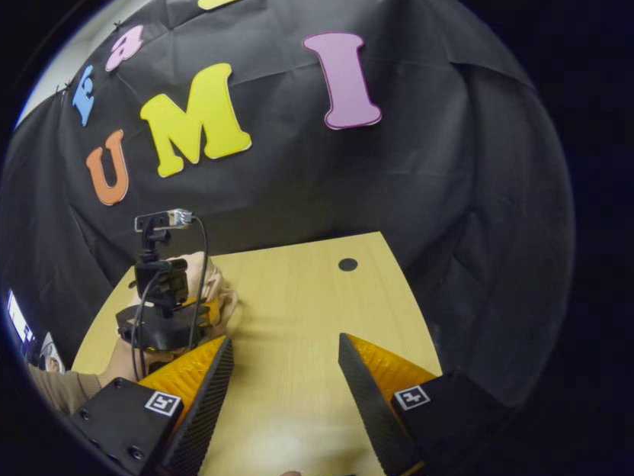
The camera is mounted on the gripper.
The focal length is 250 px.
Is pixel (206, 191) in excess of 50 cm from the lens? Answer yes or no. yes
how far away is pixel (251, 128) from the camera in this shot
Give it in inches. 24.8 in
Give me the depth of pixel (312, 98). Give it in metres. 0.588 m
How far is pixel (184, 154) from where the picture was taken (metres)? 0.649 m
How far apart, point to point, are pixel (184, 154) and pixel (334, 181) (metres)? 0.464 m
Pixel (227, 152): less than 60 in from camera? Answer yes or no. yes
